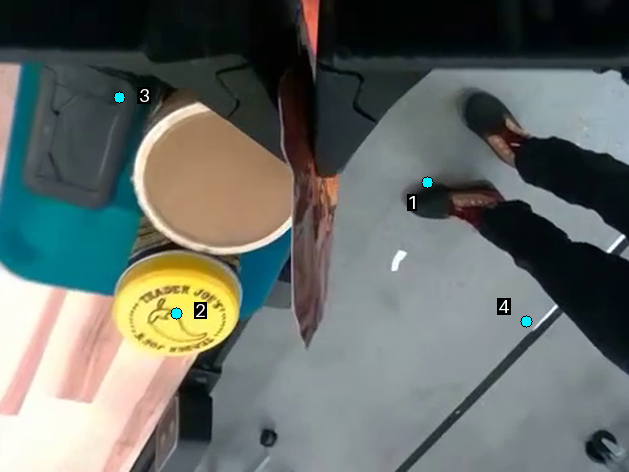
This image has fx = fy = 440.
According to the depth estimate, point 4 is 1706 mm from the camera.
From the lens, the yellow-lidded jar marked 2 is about 185 mm away.
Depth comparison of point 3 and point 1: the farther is point 1.
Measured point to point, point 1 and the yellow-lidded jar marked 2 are 1166 mm apart.
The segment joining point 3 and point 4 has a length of 1846 mm.
